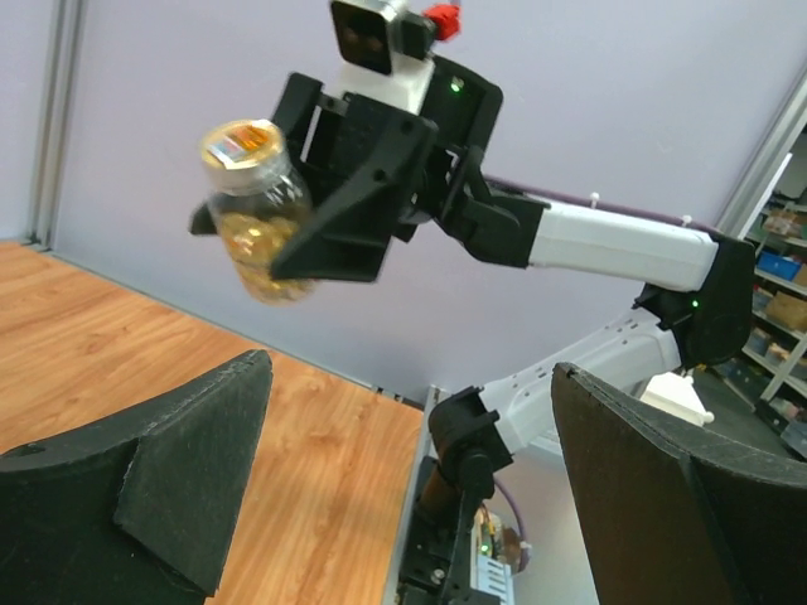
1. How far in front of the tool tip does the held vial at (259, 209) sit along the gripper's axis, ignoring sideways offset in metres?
0.103
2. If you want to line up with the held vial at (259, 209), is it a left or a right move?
left
